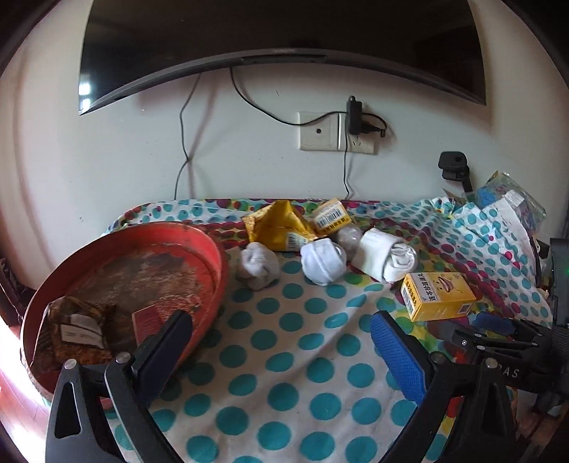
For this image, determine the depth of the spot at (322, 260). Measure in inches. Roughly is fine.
9
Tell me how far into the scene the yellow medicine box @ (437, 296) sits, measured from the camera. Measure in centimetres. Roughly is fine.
18
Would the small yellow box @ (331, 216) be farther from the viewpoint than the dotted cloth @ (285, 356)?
yes
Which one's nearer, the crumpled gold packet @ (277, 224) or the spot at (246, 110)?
crumpled gold packet @ (277, 224)
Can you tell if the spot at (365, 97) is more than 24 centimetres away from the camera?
yes
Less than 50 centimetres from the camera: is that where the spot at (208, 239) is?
yes
